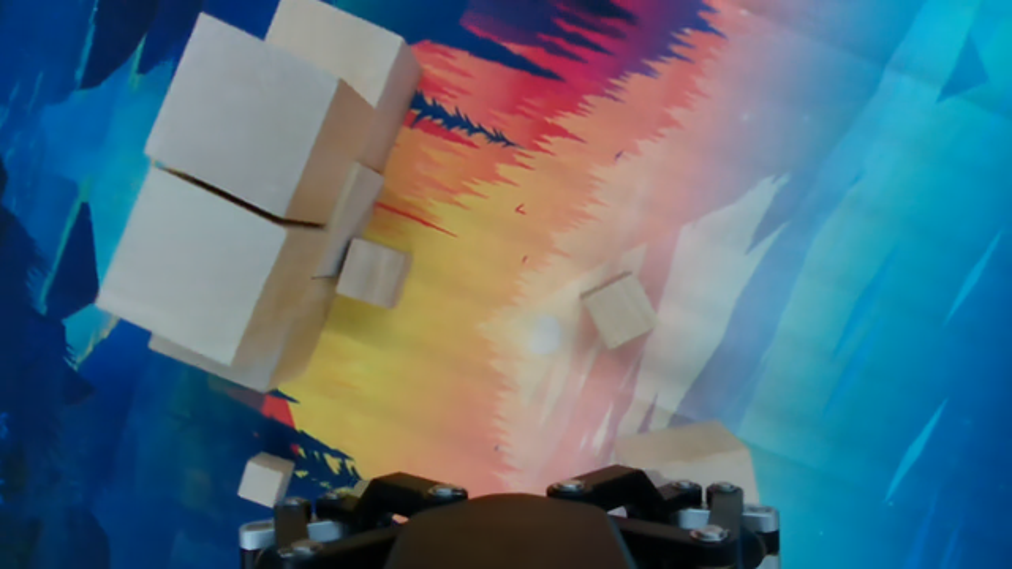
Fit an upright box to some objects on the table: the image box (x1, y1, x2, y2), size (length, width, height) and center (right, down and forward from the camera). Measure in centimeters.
small wooden cube: [239, 452, 294, 507]; [2.3, 2.2, 2.1]; [-13.1, 10.7, 39.6] cm

